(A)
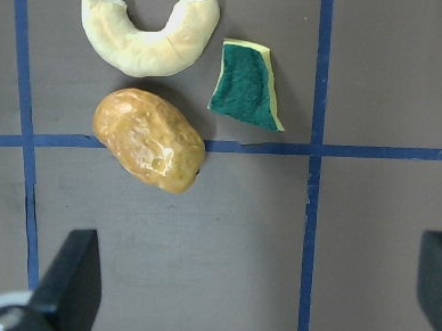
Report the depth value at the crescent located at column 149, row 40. approximately 38.6 centimeters
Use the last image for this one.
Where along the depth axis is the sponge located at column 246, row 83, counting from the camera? approximately 39.3 centimeters
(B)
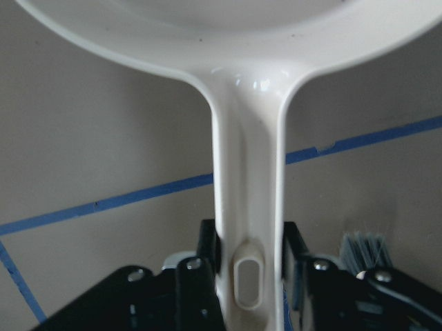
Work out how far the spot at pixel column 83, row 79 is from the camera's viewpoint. approximately 23.7 centimeters
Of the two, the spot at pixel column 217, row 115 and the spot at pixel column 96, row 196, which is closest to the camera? the spot at pixel column 217, row 115
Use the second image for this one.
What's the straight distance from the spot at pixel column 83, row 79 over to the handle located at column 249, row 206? approximately 16.5 centimeters
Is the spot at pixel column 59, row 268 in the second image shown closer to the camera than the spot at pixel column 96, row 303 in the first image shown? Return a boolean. false
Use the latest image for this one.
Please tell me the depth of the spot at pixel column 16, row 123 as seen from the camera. approximately 24.5 centimeters
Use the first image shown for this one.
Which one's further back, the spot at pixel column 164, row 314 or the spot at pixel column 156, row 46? the spot at pixel column 164, row 314
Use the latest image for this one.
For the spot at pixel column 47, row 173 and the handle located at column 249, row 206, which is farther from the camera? the spot at pixel column 47, row 173
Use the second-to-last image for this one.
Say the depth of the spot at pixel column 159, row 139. approximately 38.1 centimeters
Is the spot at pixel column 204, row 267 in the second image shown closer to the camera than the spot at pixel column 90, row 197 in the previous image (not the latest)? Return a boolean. true
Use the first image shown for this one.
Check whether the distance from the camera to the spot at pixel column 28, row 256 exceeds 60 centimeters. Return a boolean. false
